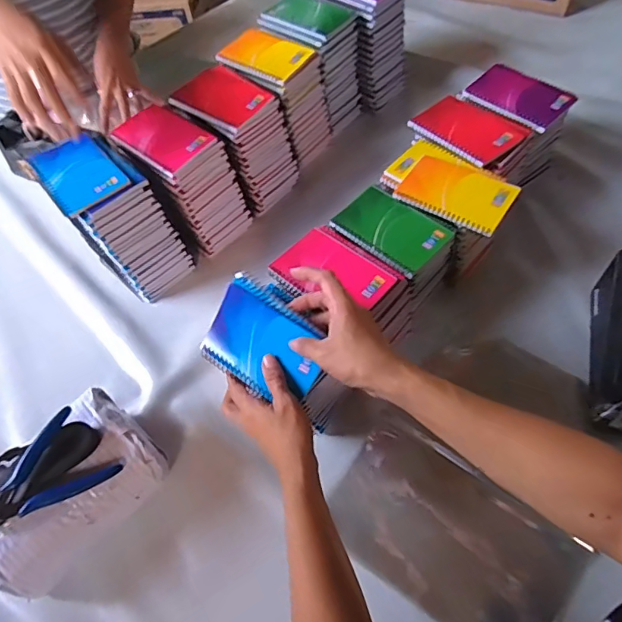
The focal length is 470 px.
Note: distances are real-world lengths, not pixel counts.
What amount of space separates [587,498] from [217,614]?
1.242 feet

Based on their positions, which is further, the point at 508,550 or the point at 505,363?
the point at 505,363

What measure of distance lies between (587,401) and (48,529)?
0.588 m

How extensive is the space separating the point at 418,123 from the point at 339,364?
1.360 ft

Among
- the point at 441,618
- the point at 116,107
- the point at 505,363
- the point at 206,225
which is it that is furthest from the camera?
the point at 116,107

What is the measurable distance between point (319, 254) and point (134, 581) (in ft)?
1.356

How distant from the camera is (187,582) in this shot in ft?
1.620

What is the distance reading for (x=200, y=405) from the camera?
0.604m

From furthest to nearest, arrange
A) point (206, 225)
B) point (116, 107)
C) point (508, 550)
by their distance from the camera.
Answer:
point (116, 107), point (206, 225), point (508, 550)

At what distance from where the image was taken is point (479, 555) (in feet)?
1.735

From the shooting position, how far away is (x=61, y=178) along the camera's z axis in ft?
1.989

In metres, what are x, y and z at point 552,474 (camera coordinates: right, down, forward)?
(0.175, 0.118, 0.331)

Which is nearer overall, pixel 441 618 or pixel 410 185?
pixel 441 618

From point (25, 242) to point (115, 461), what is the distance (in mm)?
488

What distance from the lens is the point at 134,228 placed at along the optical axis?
2.050 ft

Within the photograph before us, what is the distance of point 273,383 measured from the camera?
457 millimetres

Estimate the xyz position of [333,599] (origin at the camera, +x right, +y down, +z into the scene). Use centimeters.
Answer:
(1.7, 22.4, 35.5)

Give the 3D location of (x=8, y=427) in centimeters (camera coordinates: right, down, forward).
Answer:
(-38.0, 14.8, 59.9)

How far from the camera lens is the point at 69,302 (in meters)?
0.707

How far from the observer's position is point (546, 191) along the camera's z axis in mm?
740

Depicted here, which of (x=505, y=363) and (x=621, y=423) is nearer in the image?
(x=621, y=423)

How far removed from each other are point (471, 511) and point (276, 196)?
0.545 metres

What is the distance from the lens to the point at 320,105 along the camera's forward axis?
30.98 inches
